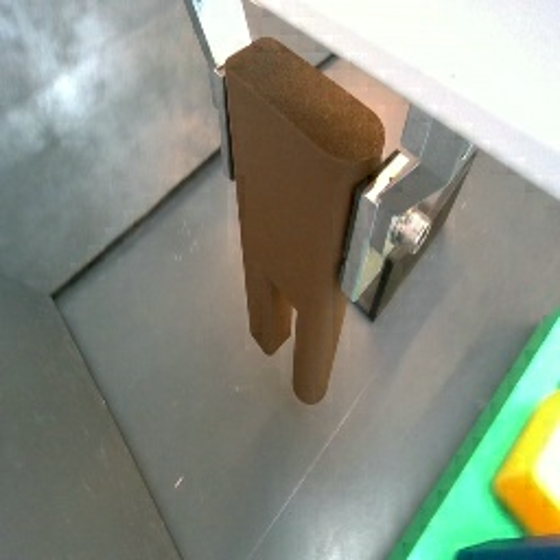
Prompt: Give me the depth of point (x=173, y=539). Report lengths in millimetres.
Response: 249 mm

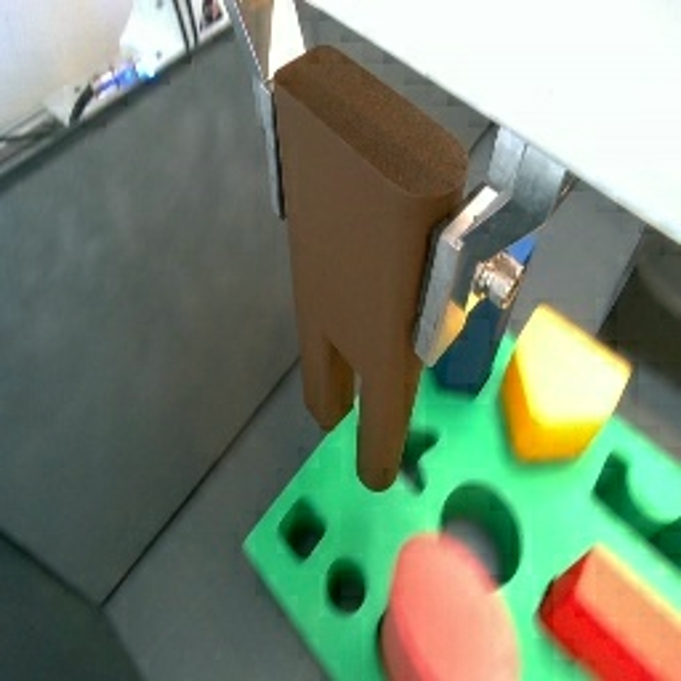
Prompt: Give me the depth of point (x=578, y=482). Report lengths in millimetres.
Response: 280 mm

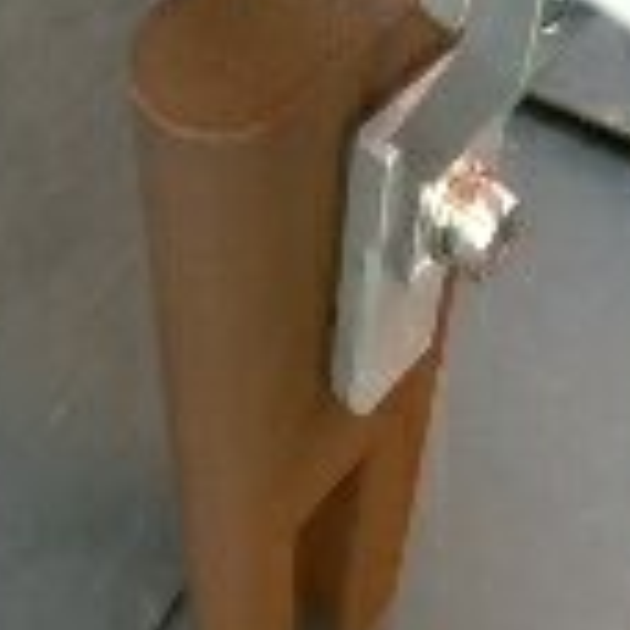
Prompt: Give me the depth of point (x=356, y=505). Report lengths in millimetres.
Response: 200 mm

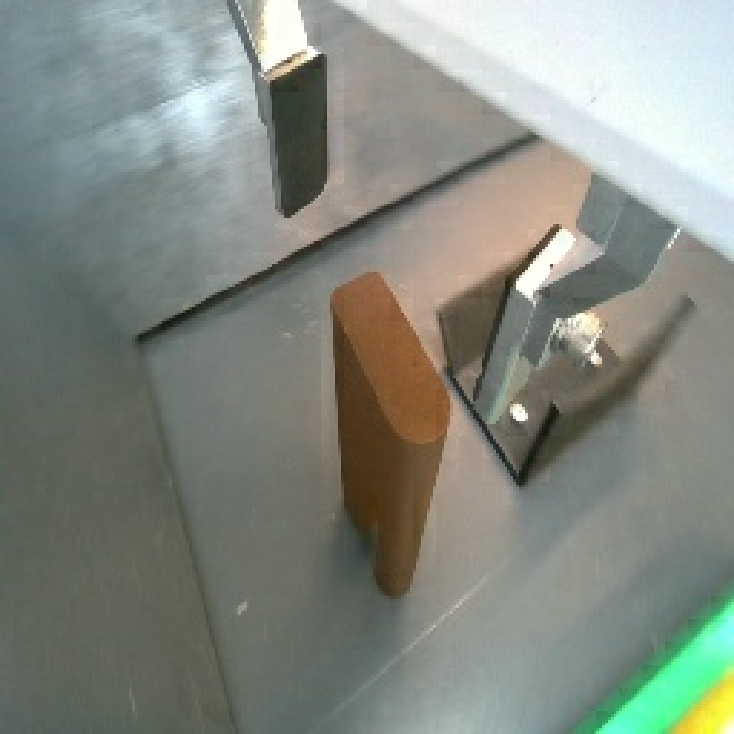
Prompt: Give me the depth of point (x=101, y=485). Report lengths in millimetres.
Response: 260 mm

